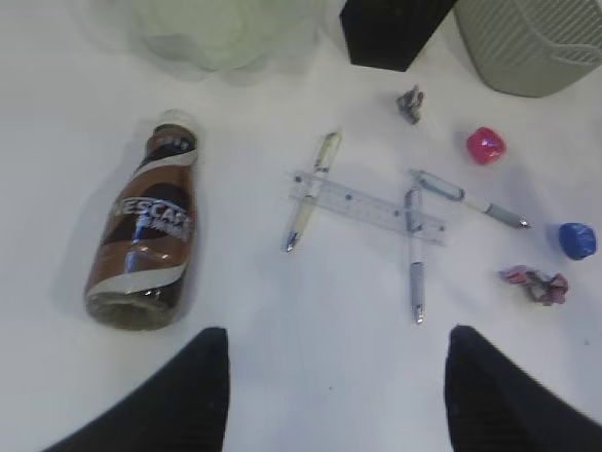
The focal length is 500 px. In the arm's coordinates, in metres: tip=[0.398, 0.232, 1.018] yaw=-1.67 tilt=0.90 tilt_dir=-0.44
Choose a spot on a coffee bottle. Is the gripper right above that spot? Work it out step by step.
Coffee bottle: at (134, 290)
Spot straight below the gripper: (181, 439)
Offset right in the picture ≈ -0.046 m
Offset up in the picture ≈ 0.076 m
Picture right, in the arm's axes = (cos(yaw), sin(yaw)) = (cos(-1.67), sin(-1.67)) = (-0.099, -0.995)
Picture up, in the arm's axes = (-sin(yaw), cos(yaw)) = (0.995, -0.099)
Move = offset right × picture right + offset up × picture up = -0.046 × (-0.099, -0.995) + 0.076 × (0.995, -0.099) = (0.080, 0.038) m
Goal = tip + move = (0.398, 0.232) + (0.080, 0.038) = (0.478, 0.270) m
Length of the move = √(0.080² + 0.038²) = 0.089 m
Lined up (within 0.02 m)? 0.089 ≥ 0.02, so no
